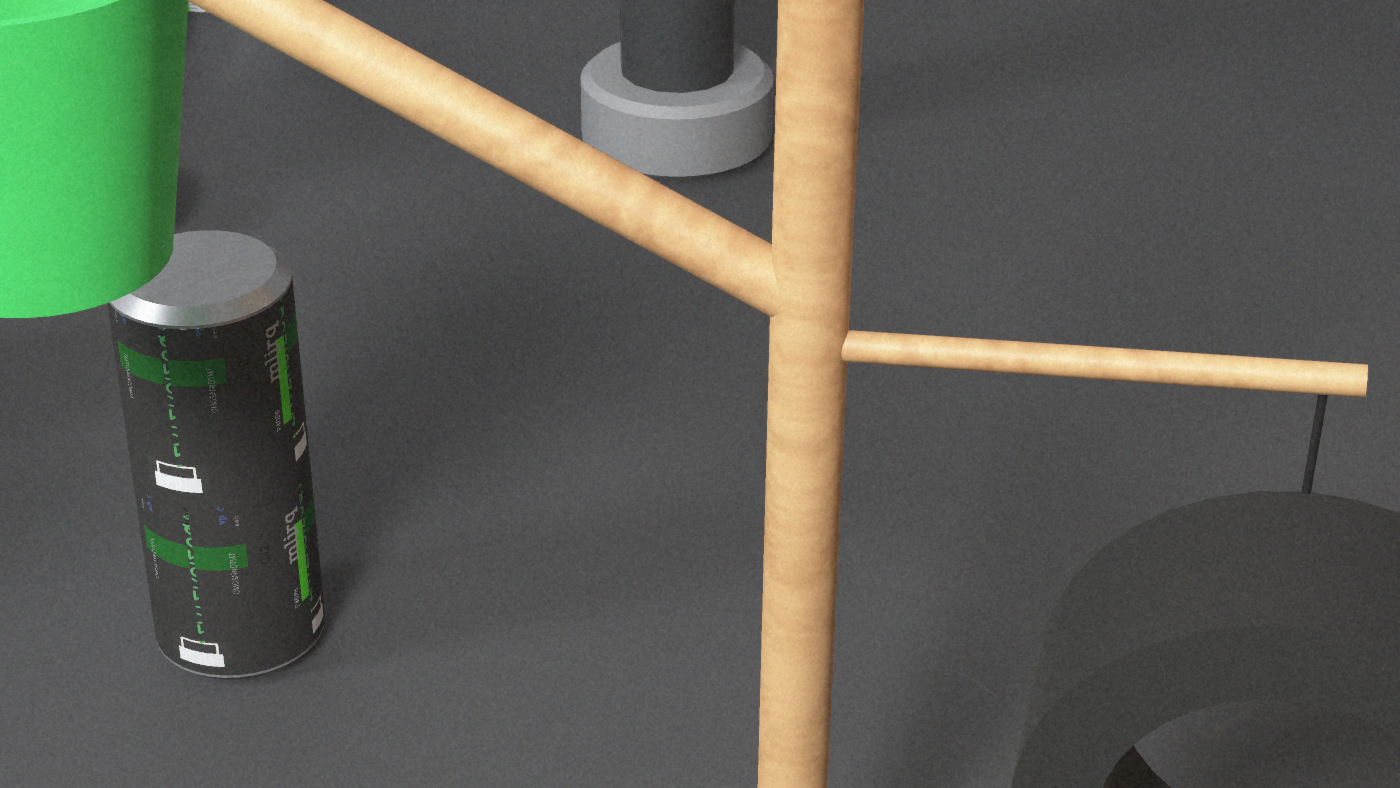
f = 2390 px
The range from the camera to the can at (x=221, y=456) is 0.695 metres.
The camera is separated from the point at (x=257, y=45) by 1.147 metres.
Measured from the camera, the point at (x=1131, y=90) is 1.111 metres away.
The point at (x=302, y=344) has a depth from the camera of 0.913 metres.
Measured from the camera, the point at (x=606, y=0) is 1.196 metres away.
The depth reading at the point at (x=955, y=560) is 0.799 metres.
